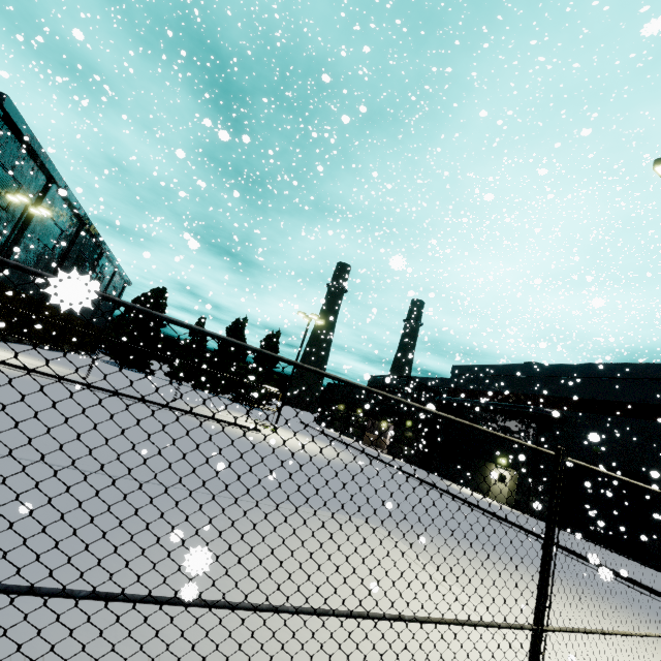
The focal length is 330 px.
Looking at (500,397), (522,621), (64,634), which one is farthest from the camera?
(500,397)

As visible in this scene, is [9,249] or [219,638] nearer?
[219,638]

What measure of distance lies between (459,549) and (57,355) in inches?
1627

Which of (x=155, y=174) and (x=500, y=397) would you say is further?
(x=500, y=397)

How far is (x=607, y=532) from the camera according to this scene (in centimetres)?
1927

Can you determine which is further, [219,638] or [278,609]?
[219,638]

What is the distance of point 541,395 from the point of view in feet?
82.6

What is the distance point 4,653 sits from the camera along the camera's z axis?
2699mm

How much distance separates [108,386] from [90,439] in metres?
13.5

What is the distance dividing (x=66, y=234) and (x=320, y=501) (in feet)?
141

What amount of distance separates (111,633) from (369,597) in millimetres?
3737

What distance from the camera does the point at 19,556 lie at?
3838 millimetres

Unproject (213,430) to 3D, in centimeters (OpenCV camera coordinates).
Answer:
(-668, 568, 1884)

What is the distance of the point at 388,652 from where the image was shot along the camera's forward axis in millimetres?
4152

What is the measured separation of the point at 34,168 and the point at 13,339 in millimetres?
18573

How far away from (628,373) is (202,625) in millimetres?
26327

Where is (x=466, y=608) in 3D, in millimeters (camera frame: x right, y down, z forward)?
(2456, 5033, 5977)

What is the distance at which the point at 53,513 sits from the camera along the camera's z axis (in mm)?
4930

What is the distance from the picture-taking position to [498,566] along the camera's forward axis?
32.7 feet

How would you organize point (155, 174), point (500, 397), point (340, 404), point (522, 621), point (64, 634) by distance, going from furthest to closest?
point (340, 404)
point (500, 397)
point (155, 174)
point (522, 621)
point (64, 634)

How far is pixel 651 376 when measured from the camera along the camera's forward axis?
1962 centimetres

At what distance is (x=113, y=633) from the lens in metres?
3.20

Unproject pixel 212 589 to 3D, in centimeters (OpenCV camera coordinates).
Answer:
(-155, 339, 432)
